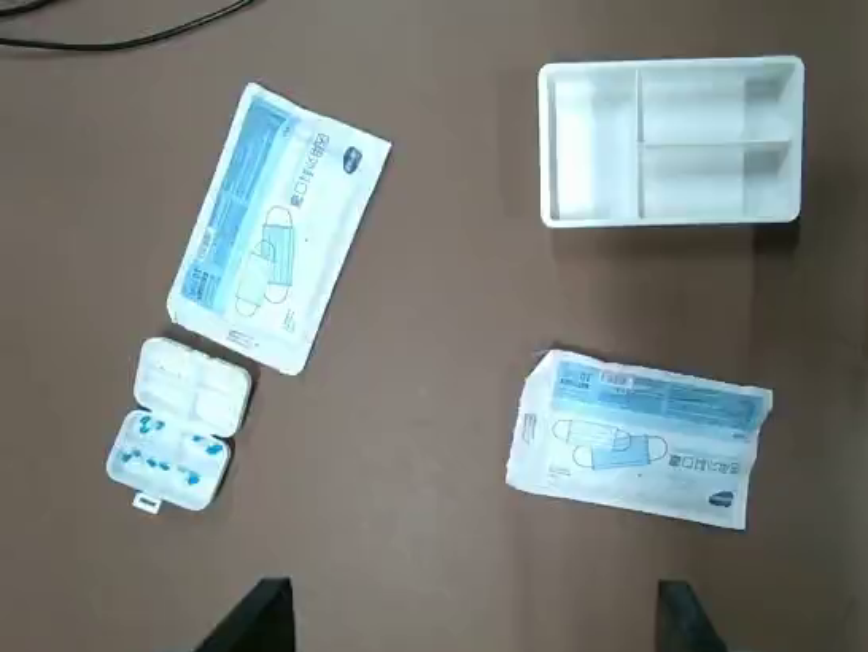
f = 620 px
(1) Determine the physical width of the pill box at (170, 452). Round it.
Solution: About 4 inches
